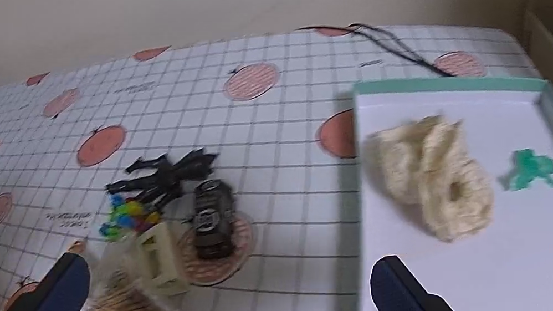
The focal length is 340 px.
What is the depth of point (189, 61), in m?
0.47
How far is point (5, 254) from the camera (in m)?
0.32
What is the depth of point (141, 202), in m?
0.30
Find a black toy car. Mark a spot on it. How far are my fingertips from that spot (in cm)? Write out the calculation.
Where the fingertips would meet: at (230, 251), depth ≈ 12.9 cm
Black toy car: at (213, 197), depth ≈ 26.9 cm
Ahead = object depth − fingertip depth = 26.9 − 12.9 = 14.0 cm
Right of the fingertips ≈ -1.2 cm
Down from the fingertips ≈ -0.5 cm
Total distance = √(ahead² + right² + down²) = √(14.0² + (-1.2)² + (-0.5)²) = 14.1 cm
